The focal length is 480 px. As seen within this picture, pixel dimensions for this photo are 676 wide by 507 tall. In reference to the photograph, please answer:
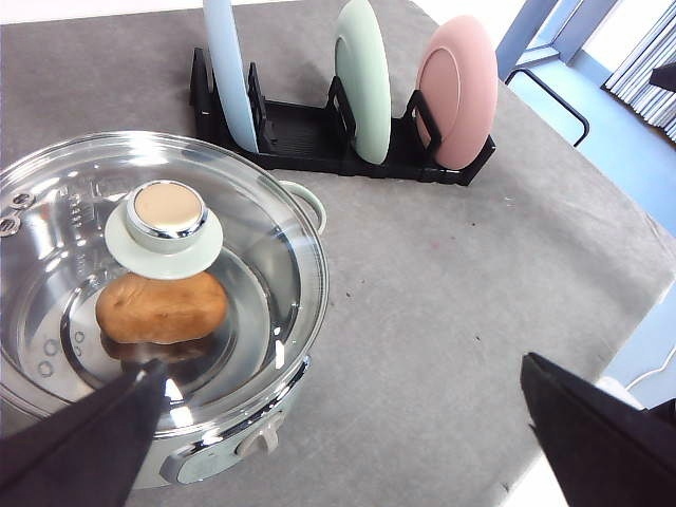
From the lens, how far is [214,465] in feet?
1.075

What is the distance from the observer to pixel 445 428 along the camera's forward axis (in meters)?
0.491

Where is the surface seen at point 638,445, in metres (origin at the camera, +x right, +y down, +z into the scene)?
(0.045, 0.030, 0.076)

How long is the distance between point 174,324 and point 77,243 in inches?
4.39

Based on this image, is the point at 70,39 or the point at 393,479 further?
the point at 70,39

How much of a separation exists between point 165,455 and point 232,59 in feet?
1.168

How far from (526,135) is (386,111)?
0.442m

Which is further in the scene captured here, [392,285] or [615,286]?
[615,286]

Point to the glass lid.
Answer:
(160, 275)

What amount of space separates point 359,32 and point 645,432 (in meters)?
0.533

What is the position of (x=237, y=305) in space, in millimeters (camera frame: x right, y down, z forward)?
(-108, 50, 452)

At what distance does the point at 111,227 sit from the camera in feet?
0.997

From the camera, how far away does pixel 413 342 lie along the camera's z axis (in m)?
0.540

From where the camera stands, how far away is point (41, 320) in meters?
0.380

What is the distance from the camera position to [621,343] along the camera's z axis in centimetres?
65.7

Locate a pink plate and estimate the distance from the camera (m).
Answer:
[456,89], 0.613 m

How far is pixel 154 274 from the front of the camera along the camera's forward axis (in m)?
0.298

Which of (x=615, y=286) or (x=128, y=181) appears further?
(x=615, y=286)

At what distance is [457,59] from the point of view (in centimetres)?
60.3
